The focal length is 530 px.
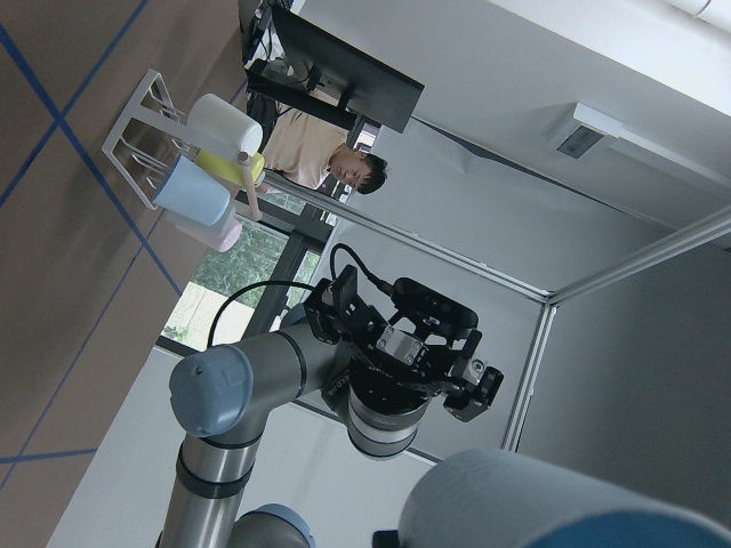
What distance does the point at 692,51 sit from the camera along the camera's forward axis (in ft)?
7.354

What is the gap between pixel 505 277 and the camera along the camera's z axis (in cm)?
145.8

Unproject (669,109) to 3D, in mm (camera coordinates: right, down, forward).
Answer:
(1329, -736, 2317)

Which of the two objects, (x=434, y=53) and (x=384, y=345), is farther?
(x=434, y=53)

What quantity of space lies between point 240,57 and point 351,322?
0.763 metres

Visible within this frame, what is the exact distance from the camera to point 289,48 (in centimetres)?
112.9

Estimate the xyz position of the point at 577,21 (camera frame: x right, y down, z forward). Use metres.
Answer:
(0.874, -1.060, 2.193)

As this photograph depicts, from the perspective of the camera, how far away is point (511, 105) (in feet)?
8.724

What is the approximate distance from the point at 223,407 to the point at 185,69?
566mm

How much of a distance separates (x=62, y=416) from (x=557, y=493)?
994mm

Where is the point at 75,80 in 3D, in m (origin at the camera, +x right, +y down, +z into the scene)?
(-0.312, -0.212, 0.570)

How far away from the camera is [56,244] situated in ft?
2.203

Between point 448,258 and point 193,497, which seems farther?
point 448,258

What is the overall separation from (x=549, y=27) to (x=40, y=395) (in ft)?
7.230

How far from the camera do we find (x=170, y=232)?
105.9cm

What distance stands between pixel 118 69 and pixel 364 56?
474 mm

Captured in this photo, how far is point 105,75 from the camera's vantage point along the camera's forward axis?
0.618 m

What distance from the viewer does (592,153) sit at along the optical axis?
264.2 centimetres

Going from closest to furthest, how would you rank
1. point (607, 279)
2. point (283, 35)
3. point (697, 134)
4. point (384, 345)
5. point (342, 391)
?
1. point (384, 345)
2. point (342, 391)
3. point (283, 35)
4. point (607, 279)
5. point (697, 134)

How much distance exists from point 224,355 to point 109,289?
471 millimetres

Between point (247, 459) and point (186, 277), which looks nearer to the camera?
point (247, 459)

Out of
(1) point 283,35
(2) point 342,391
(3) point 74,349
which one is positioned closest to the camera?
(2) point 342,391

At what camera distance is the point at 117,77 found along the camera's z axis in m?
0.643
